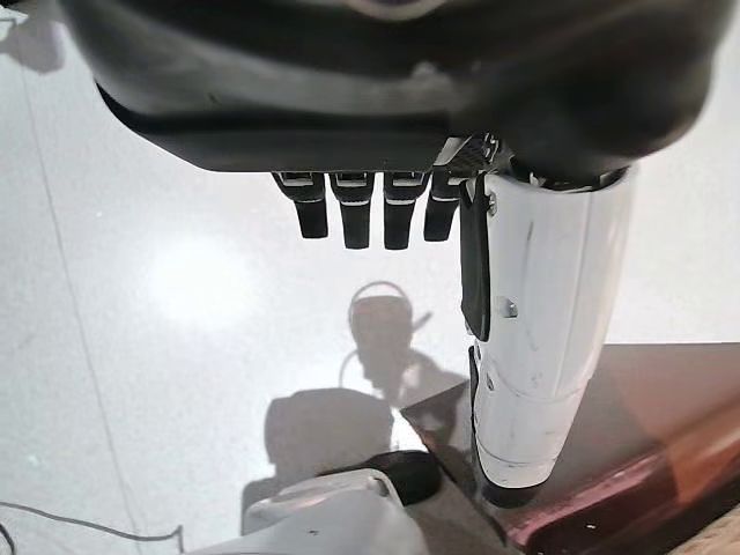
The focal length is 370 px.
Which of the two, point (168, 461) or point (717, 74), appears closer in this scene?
point (168, 461)

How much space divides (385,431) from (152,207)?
50.7cm

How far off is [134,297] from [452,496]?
21.35 inches

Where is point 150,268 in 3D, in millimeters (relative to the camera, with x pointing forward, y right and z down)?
(585, -355, -5)

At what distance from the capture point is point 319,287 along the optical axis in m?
0.59

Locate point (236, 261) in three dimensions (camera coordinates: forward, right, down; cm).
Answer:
(59.3, -22.6, -1.6)

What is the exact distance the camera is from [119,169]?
626 millimetres

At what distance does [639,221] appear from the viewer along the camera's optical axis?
24.72 inches

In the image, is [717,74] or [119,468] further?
[717,74]

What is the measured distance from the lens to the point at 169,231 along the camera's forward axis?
23.70 inches

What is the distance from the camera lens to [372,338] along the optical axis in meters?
0.57

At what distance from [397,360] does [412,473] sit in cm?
15.1

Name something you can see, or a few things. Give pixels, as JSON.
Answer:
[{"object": "low dark brown box", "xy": [649, 464]}]

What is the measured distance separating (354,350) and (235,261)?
0.23m

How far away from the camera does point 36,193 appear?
24.00 inches

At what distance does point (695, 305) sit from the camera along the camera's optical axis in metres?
0.60

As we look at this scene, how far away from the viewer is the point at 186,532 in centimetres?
49.3
